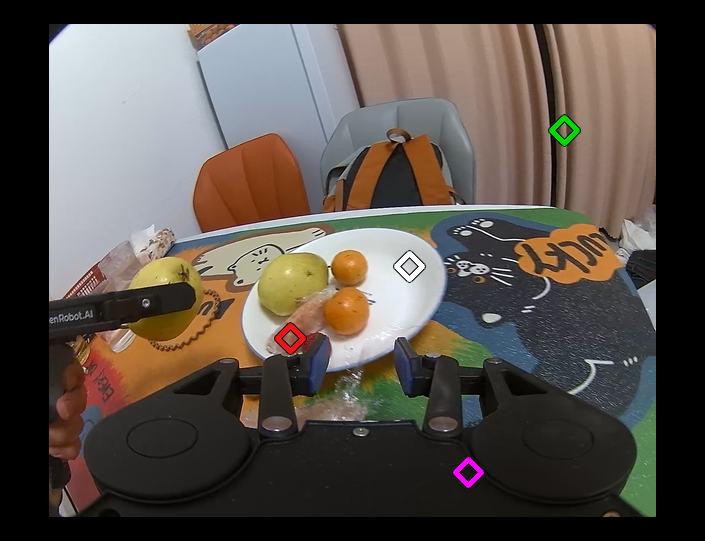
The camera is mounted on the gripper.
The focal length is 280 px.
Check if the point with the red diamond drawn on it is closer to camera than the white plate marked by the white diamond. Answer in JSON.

{"answer": true}

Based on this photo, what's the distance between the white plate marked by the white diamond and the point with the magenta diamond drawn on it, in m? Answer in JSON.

{"answer_m": 0.261}

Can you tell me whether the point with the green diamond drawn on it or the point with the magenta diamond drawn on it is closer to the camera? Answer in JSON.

{"answer": "point with the magenta diamond drawn on it"}

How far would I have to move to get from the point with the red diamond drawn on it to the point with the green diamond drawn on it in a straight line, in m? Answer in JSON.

{"answer_m": 1.528}

